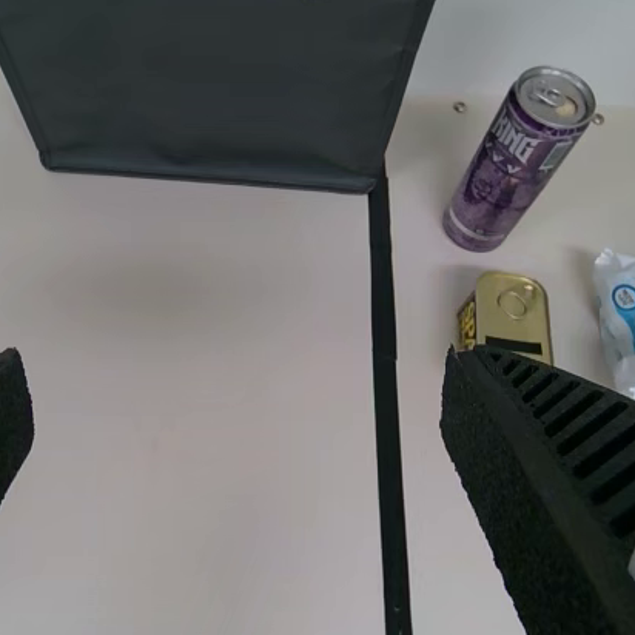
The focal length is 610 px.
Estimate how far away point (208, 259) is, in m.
0.498
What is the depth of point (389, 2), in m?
0.372
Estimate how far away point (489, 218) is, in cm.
48.1
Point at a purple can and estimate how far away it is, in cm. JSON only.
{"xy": [547, 110], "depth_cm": 39.4}
